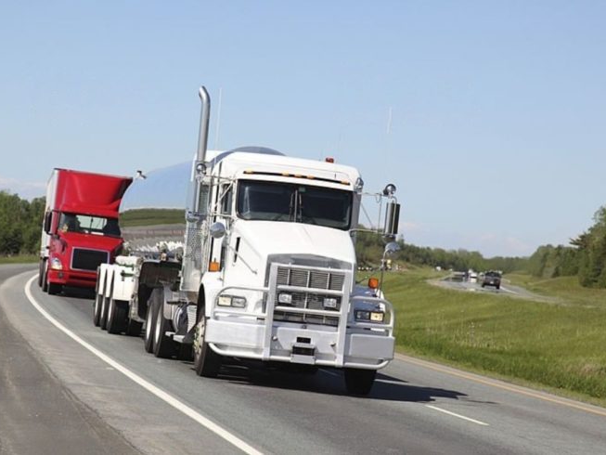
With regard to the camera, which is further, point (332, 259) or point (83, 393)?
point (332, 259)

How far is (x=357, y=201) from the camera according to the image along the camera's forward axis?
18.5m

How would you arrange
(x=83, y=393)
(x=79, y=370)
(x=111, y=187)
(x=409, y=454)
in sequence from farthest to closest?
(x=111, y=187) > (x=79, y=370) > (x=83, y=393) > (x=409, y=454)

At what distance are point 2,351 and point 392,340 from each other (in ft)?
20.6

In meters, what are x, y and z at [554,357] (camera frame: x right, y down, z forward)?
(9.36, 4.86, 43.23)

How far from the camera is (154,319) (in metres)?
20.8

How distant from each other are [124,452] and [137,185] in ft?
60.4

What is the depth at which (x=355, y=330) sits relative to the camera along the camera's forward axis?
55.6 feet

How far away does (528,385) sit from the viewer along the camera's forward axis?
22.9 metres

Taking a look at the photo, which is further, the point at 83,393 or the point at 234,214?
the point at 234,214

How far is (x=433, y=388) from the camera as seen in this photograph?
1982 centimetres

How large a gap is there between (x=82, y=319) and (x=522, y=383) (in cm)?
1098

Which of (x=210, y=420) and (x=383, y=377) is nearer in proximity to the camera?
(x=210, y=420)

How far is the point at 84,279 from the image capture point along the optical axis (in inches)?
1452

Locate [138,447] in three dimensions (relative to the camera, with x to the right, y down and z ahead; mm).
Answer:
(-1495, 1998, 10398)

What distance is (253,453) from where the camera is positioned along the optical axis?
10.5 m

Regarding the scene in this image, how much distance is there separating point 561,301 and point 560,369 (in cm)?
4837

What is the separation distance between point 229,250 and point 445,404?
403cm

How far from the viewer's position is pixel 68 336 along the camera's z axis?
884 inches

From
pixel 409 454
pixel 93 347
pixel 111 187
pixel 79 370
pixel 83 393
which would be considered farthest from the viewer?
pixel 111 187

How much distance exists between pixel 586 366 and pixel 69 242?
1626 cm

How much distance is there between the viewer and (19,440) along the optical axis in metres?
10.2

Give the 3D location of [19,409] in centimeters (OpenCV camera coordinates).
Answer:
(-304, 194, 1217)
